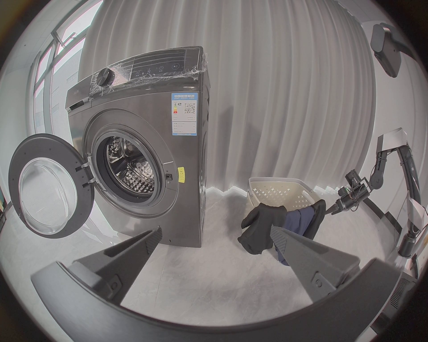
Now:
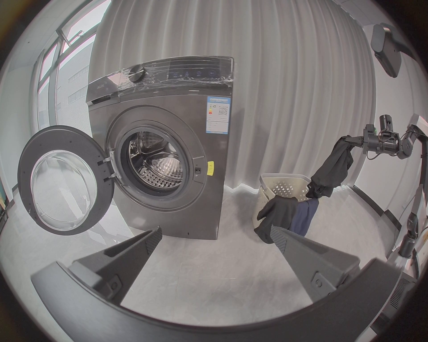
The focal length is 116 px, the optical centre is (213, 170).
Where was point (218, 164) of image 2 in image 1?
[189, 170]
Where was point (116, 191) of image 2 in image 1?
[97, 196]
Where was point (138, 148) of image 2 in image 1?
[122, 150]
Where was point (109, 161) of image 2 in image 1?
[87, 167]
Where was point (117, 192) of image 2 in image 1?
[98, 197]
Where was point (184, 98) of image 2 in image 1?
[148, 97]
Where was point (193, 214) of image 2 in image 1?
[172, 222]
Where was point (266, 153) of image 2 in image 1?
[258, 154]
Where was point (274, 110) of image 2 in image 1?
[266, 108]
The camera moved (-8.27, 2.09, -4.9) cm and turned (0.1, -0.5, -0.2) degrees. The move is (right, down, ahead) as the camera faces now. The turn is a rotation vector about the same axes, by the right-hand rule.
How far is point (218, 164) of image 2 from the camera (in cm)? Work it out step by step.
Match in image 1: (189, 170)
Lens distortion: small
With the camera's turn undone = (189, 170) rotated by (-0.1, 0.5, 0.2) degrees = (190, 170)
Parallax in x = 190 − 218 = -28 px
Pixels from centre = 190 − 213 = -23 px
Depth = (focal length × move right − pixels from centre × move ahead) / parallax = (116 × (-8.27) − (-23) × (-4.9)) / (-28) = (-959.32 − 112.7) / (-28) = -1072.02 / (-28) = 38.3 cm
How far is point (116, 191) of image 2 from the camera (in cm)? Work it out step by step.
Match in image 1: (97, 196)
Lens distortion: too large to triangulate
Depth by eye ≈ 46.5 cm
